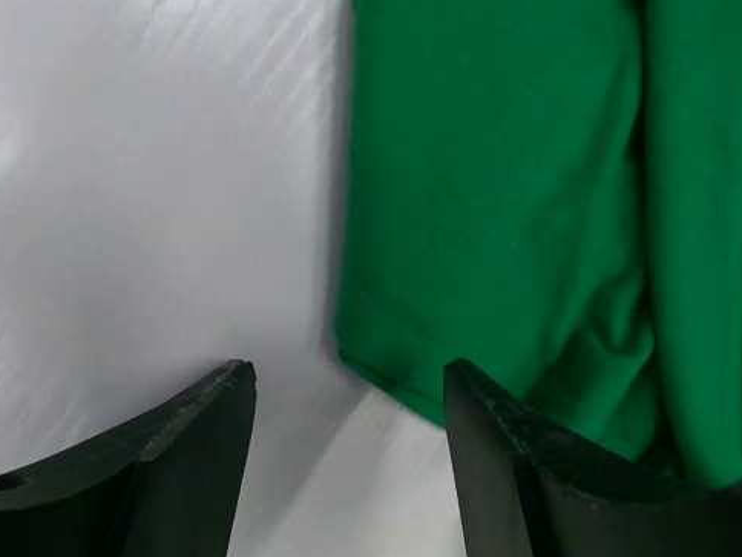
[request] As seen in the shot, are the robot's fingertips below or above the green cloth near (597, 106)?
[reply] In the shot, the robot's fingertips are below the green cloth near (597, 106).
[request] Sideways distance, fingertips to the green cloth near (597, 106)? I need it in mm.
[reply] Maybe 70 mm to the right.
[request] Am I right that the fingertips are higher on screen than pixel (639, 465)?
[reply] Yes.
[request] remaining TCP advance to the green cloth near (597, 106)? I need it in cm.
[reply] Roughly 6.2 cm.
